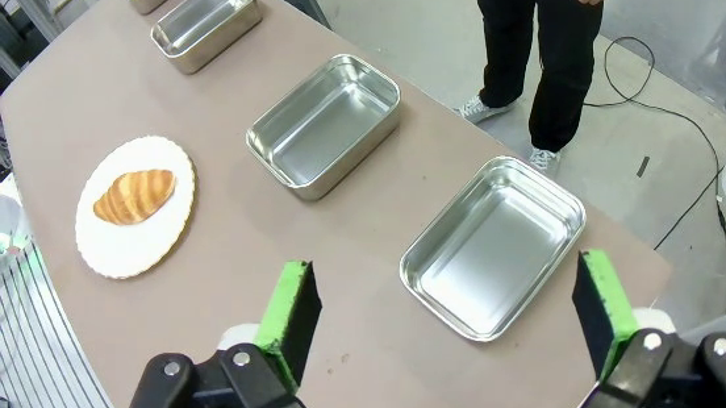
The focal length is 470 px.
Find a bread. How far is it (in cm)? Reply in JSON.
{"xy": [136, 196], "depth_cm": 55.6}
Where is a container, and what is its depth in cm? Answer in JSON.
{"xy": [480, 262], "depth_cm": 50.9}
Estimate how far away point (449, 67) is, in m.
1.86
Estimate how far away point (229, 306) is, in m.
0.51
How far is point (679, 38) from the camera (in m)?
1.78
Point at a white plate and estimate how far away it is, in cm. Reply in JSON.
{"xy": [119, 252], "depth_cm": 54.7}
